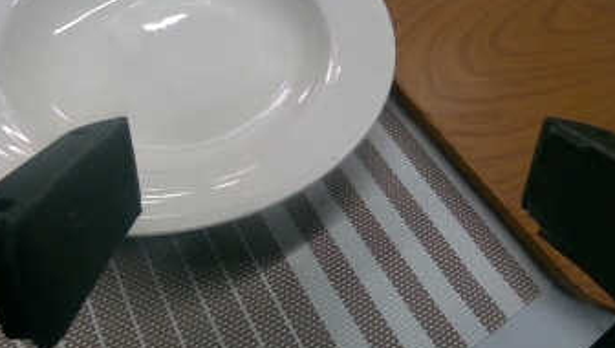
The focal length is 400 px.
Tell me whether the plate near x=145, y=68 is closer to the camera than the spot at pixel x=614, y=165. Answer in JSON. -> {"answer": false}
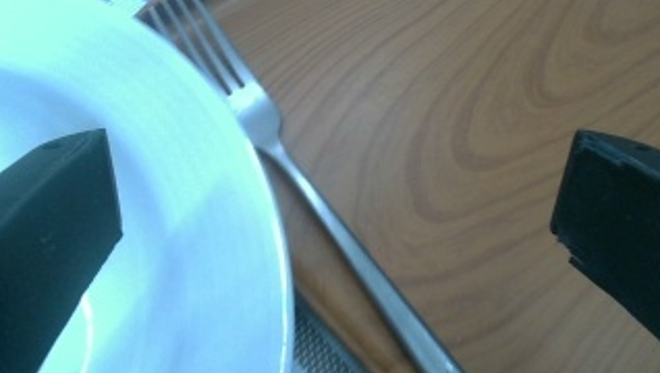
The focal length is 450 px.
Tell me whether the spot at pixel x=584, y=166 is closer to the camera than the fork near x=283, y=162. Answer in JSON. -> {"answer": true}
